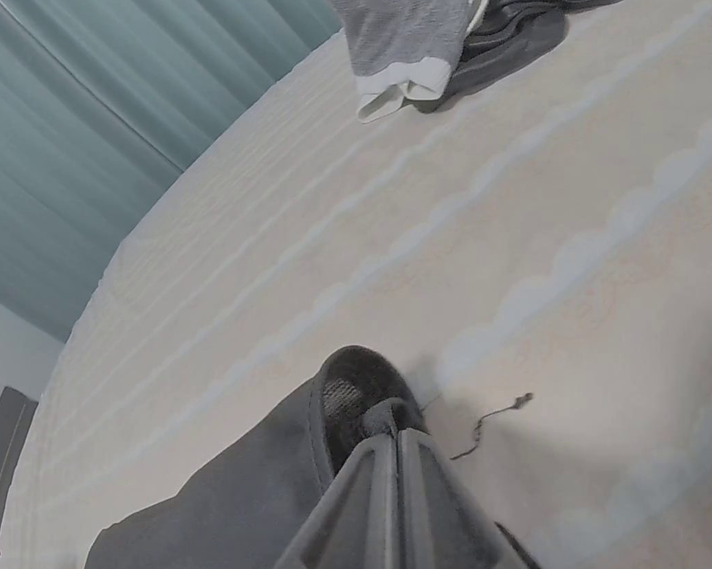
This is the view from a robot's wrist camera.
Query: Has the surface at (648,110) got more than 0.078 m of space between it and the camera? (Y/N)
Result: Y
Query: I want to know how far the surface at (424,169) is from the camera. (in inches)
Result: 9 in from the camera.
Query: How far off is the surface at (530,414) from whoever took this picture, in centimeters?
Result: Roughly 11 cm from the viewpoint.
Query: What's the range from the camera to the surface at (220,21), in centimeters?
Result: Close to 115 cm.
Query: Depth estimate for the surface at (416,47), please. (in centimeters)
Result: Approximately 25 cm.
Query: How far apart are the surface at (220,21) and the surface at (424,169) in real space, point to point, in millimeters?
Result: Approximately 1452 mm.
